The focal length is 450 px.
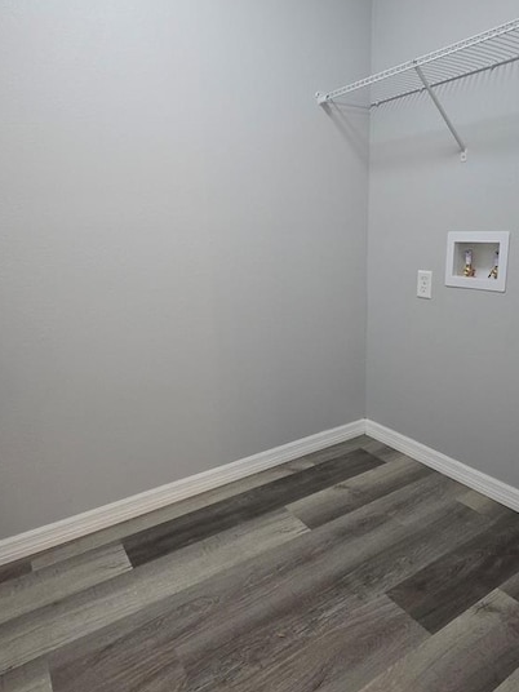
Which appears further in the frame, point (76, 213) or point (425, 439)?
point (425, 439)

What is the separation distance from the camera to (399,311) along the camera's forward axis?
86.6 inches

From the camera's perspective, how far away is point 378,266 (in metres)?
2.25

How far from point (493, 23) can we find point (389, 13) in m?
0.55

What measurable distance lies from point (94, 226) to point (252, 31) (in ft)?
3.33

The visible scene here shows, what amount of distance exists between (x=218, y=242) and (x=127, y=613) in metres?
1.34

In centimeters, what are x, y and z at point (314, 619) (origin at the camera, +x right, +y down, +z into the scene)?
(17, 81, 140)

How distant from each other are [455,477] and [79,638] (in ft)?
5.22

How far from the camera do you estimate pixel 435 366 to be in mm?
2084

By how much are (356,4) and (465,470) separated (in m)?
2.16

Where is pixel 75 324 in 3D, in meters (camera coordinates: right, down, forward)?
(-0.67, -0.08, 1.64)

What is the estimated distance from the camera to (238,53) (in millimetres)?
1727

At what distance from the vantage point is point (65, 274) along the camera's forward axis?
1585mm

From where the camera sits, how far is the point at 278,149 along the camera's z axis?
75.0 inches

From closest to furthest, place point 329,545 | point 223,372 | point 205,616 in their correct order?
point 205,616
point 329,545
point 223,372

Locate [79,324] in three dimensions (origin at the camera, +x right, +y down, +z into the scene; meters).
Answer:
(-0.66, -0.08, 1.65)

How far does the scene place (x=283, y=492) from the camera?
203 cm

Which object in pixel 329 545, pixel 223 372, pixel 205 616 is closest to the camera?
pixel 205 616

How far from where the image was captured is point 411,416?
2248mm

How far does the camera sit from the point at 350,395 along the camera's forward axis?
7.99 feet

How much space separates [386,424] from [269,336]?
32.8 inches

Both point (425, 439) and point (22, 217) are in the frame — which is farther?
point (425, 439)
